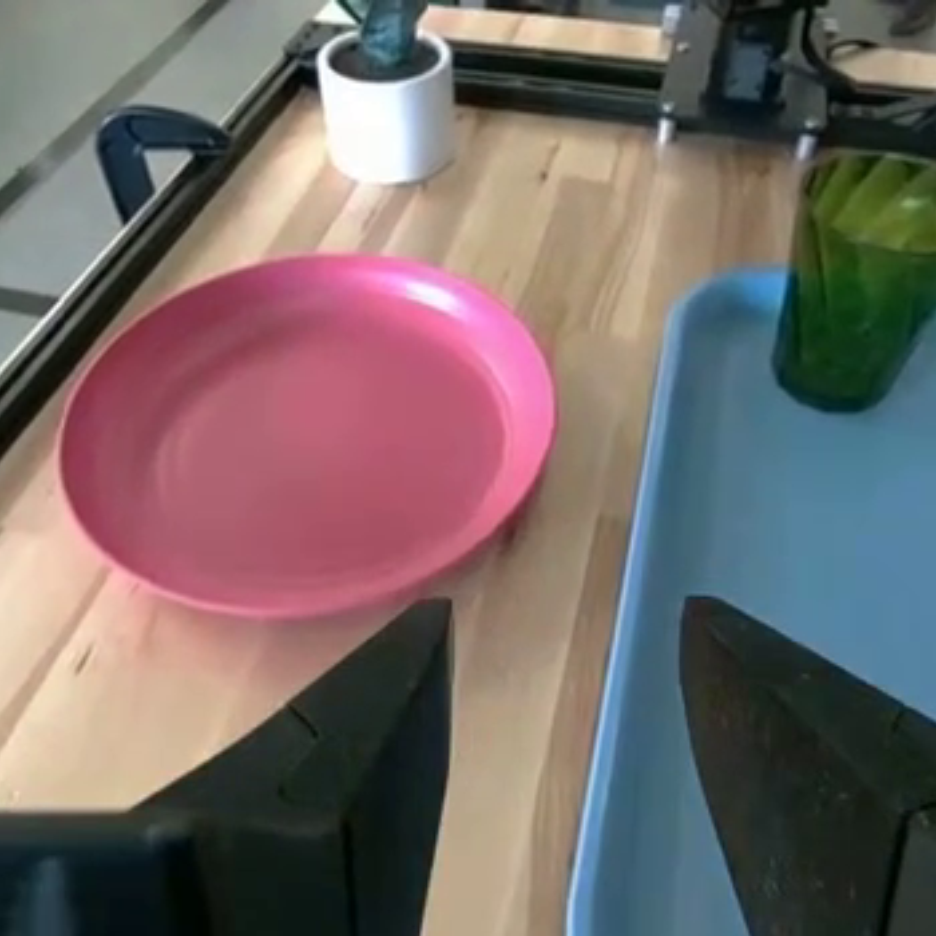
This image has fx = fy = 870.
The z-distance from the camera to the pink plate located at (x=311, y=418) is 47.6 centimeters.
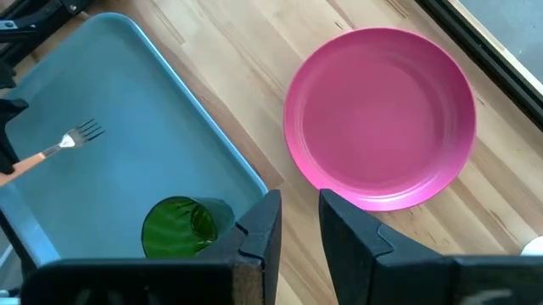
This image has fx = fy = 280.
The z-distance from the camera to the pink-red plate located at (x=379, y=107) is 39.6 centimeters.
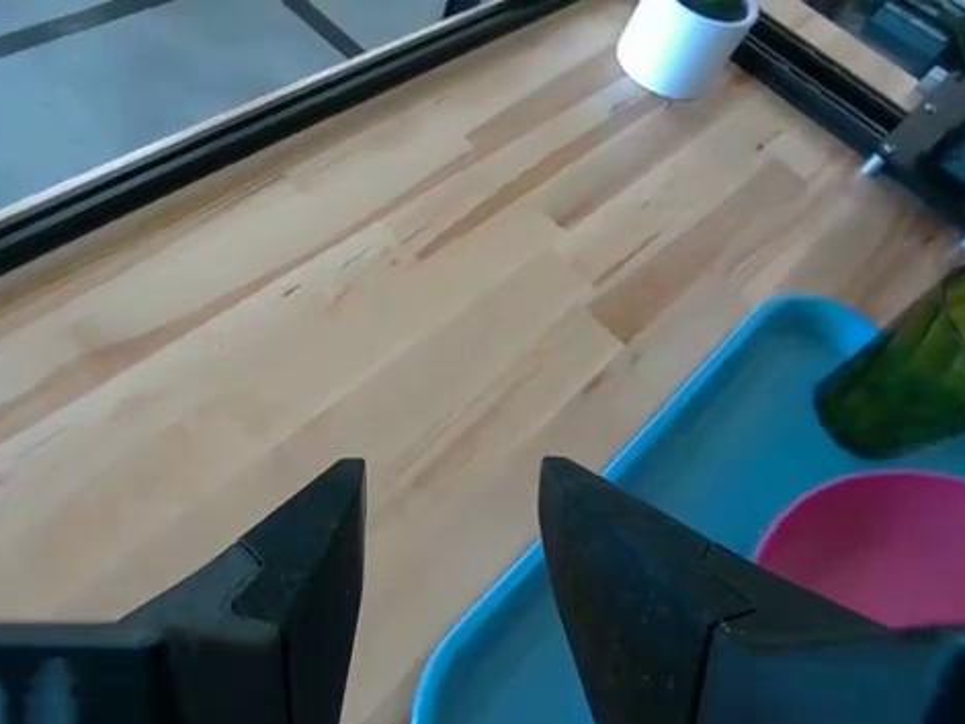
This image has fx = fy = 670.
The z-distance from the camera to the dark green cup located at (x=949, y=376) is 36.8 centimeters.
